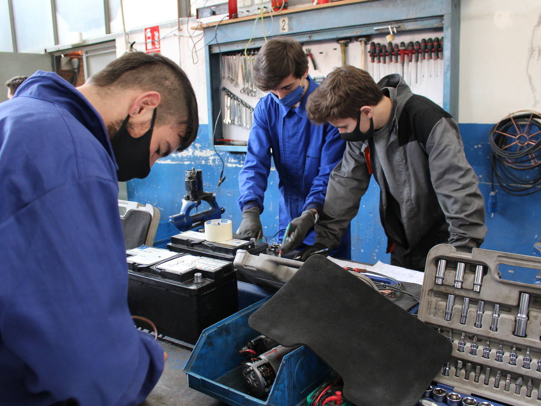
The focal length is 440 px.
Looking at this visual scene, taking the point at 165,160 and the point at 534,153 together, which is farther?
the point at 165,160

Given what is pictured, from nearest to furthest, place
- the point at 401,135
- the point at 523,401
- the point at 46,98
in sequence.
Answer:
1. the point at 46,98
2. the point at 523,401
3. the point at 401,135

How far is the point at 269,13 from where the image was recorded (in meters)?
2.94

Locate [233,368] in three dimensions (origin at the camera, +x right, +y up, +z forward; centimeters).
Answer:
(-9, -41, 107)

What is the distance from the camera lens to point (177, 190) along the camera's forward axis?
410 centimetres

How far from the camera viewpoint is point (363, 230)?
3.04m

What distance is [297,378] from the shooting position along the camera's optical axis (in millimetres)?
905

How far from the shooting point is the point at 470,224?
4.58 feet

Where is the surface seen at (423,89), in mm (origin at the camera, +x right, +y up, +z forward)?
(932, 690, 2638)

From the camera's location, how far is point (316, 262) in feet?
3.54

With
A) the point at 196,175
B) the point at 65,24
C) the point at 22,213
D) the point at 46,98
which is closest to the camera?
the point at 22,213

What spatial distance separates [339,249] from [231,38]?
1.98m

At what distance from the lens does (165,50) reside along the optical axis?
3.92 metres

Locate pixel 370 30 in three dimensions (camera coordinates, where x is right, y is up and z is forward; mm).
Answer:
(595, 1030, 2595)

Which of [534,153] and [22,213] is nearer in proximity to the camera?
[22,213]

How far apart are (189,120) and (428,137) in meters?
0.92

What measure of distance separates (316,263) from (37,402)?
656 mm

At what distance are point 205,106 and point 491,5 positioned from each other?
7.55ft

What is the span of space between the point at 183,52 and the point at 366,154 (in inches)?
103

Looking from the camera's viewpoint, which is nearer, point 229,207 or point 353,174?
point 353,174

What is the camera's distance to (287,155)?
206 centimetres

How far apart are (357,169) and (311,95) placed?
39 cm

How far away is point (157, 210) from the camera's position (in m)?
2.04
